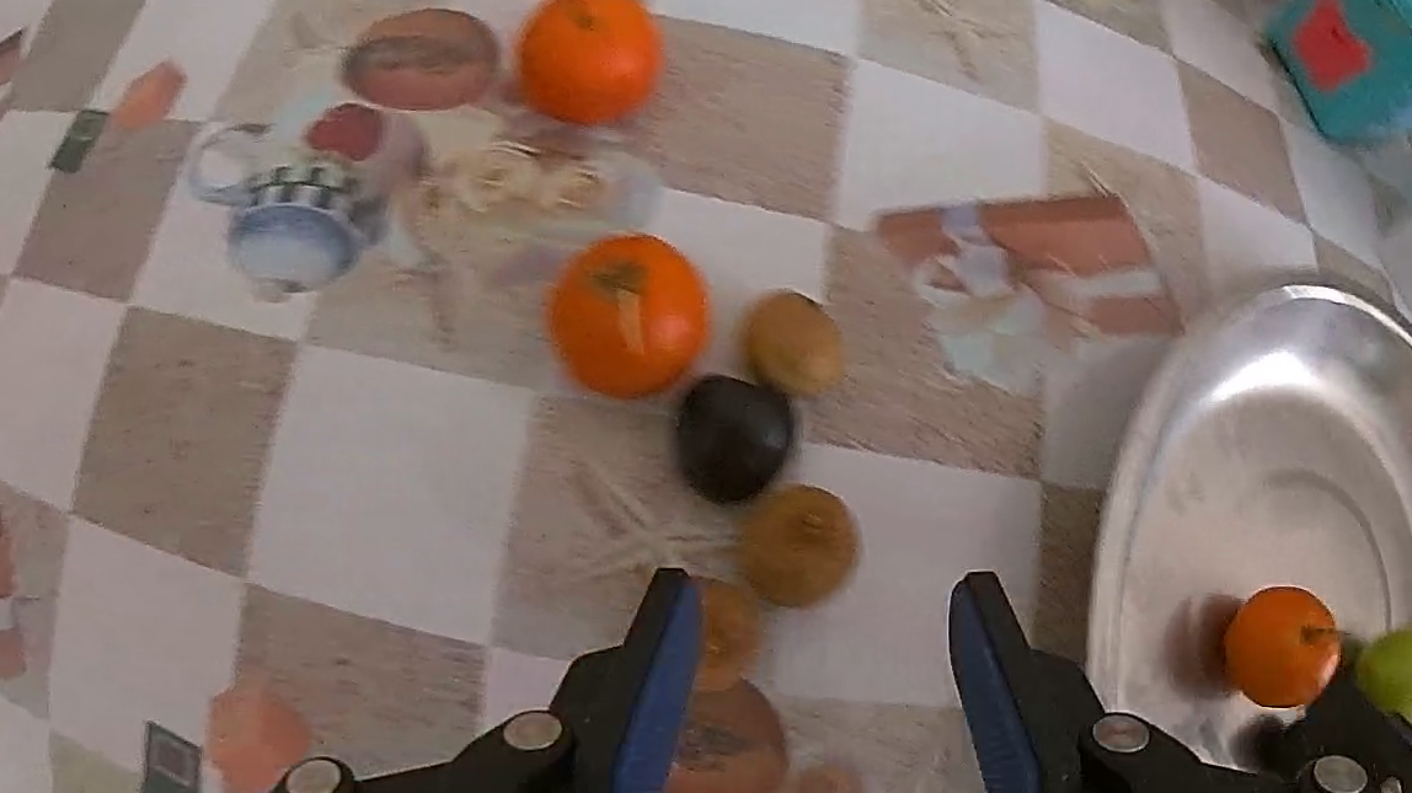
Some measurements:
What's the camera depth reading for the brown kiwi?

The depth of the brown kiwi is 6.0 inches.

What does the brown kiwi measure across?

A gripper closing on the brown kiwi needs an opening of about 1.0 inches.

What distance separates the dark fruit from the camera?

Relative to the camera, the dark fruit sits at a depth of 6.3 inches.

